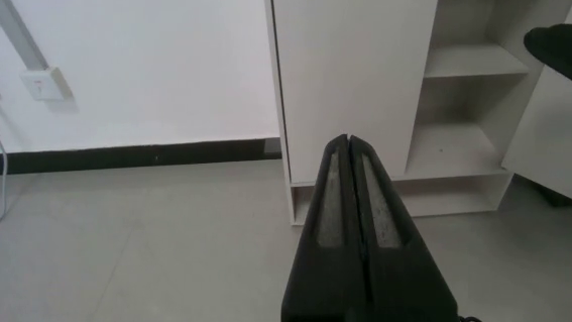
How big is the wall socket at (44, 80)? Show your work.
Physical size ≈ 5.9 cm
Endpoints: (43, 70), (47, 100)
Size in pixels = √((47 − 43)² + (100 − 70)²) = 30 px
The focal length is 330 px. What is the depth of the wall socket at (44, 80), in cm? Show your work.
Depth = focal length × physical size ÷ size in pixels = 330 × 5.9 ÷ 30 = 64.9 cm
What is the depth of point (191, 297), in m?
0.55
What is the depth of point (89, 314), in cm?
52.8
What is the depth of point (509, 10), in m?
0.56
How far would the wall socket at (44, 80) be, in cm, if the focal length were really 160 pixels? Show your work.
Depth = focal length × physical size ÷ size in pixels = 160 × 5.9 ÷ 30 = 31.5 cm
